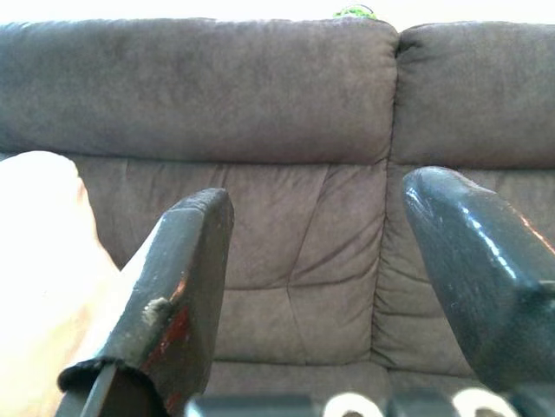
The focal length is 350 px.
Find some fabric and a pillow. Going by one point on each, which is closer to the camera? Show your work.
Fabric: pixel (278, 91), depth ≈ 48.0 cm
Pillow: pixel (56, 268), depth ≈ 34.3 cm
Depths: 34.3 < 48.0
Closer: pillow
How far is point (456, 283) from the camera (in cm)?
7.3
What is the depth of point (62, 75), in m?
0.496
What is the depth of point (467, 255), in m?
0.068
